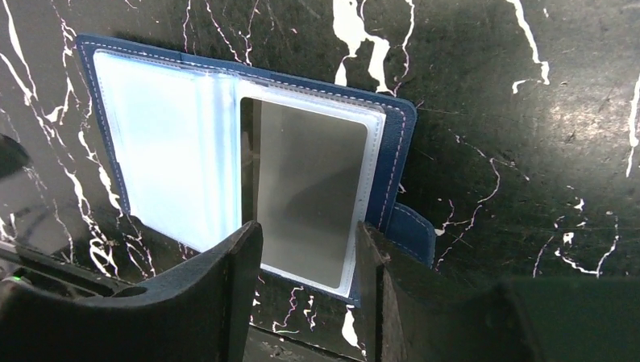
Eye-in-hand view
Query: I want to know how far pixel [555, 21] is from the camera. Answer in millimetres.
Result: Close to 99 mm.
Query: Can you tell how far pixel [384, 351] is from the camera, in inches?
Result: It's 3.1 in away.
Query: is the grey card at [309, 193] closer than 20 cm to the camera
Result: yes
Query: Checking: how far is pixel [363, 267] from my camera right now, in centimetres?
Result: Estimated at 11.5 cm.
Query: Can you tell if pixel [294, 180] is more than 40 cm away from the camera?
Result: no
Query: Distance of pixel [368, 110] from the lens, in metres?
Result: I'd say 0.122 m.
